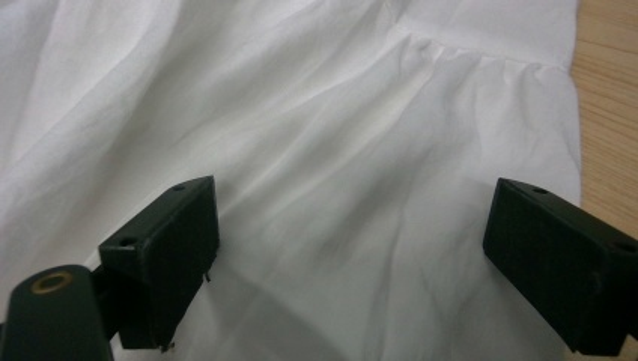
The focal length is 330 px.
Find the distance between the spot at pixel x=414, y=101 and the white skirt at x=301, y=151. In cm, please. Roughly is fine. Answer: 5 centimeters.
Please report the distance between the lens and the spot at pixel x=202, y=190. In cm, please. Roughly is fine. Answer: 8 centimeters.
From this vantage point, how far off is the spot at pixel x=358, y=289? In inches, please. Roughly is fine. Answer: 4 inches.
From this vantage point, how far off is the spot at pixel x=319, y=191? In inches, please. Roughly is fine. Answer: 4 inches.
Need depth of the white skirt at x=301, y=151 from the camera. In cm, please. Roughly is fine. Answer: 12 centimeters.
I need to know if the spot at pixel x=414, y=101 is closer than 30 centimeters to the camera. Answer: Yes.
